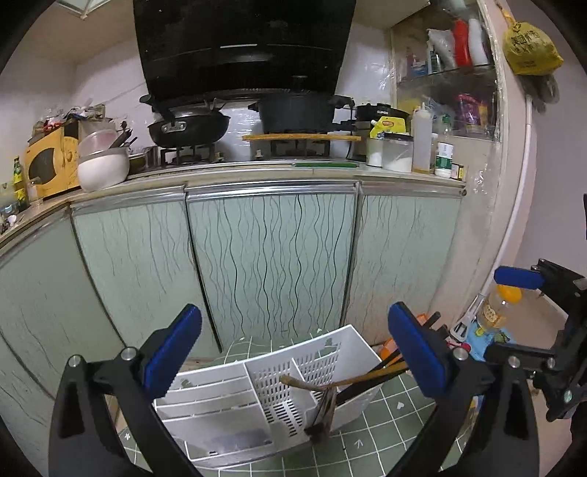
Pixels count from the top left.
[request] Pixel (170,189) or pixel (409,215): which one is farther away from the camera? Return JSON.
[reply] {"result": "pixel (409,215)"}
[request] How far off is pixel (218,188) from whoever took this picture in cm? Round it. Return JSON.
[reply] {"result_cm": 52}
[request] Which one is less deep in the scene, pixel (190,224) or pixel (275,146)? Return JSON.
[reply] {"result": "pixel (190,224)"}
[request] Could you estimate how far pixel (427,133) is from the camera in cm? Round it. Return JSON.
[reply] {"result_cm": 59}
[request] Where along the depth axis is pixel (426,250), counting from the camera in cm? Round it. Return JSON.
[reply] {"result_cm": 69}
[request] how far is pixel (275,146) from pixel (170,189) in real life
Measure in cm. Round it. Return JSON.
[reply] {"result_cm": 44}
